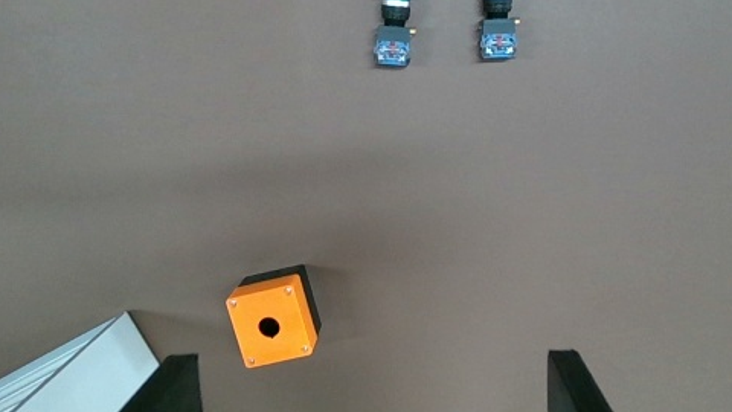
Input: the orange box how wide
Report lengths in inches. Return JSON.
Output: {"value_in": 3.2}
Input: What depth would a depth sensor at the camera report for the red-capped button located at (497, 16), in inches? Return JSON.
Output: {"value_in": 23.6}
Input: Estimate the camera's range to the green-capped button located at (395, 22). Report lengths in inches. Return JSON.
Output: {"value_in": 23.7}
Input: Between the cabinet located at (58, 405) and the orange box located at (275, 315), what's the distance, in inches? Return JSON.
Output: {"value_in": 7.9}
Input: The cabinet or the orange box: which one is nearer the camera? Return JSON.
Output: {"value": "cabinet"}
